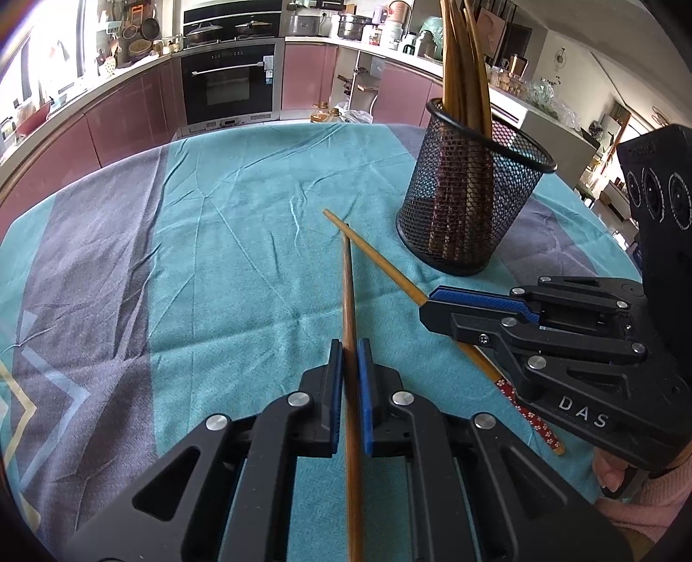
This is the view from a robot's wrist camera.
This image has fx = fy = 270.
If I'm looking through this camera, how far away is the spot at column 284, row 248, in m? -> 0.163
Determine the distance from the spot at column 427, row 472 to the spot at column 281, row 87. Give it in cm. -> 235.1
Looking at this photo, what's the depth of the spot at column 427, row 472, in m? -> 0.048
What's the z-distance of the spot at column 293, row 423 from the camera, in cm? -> 6.9
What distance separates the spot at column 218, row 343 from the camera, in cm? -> 12.0
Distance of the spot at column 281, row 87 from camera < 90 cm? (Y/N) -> N.
